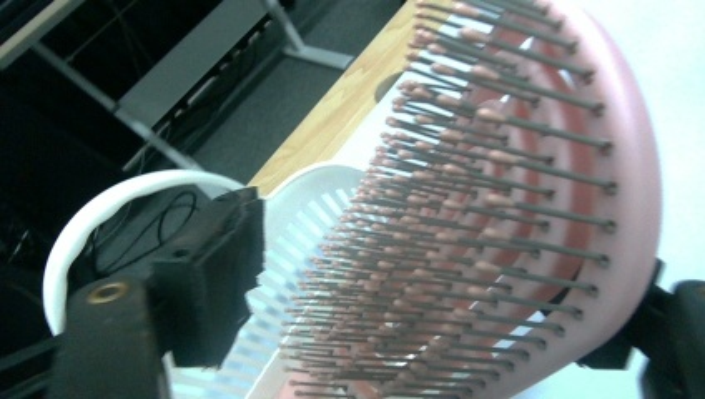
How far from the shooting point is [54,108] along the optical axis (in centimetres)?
126.4

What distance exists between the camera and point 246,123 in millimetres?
1652

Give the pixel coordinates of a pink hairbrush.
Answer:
[517,190]

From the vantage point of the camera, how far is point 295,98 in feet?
5.234

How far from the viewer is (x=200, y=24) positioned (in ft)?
4.772

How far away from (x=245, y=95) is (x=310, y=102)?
1.476ft

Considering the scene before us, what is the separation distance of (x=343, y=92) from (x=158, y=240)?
4.316ft

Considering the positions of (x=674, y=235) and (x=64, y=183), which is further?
(x=64, y=183)

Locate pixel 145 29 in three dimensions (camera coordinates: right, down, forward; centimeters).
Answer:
(-82.4, -68.0, 142.5)

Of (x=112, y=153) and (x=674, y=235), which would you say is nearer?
(x=674, y=235)

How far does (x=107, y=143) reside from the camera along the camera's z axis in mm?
1479

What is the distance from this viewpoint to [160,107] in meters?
1.467

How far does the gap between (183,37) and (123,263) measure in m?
0.981

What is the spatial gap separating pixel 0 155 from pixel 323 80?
46.41 inches

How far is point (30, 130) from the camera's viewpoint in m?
1.173

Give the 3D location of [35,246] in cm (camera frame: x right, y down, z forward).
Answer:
(-117.7, 17.5, 133.0)

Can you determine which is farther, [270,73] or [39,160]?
[270,73]

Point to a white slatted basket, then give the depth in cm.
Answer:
[306, 206], 17.9 cm

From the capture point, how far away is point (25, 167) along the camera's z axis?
1.262 meters
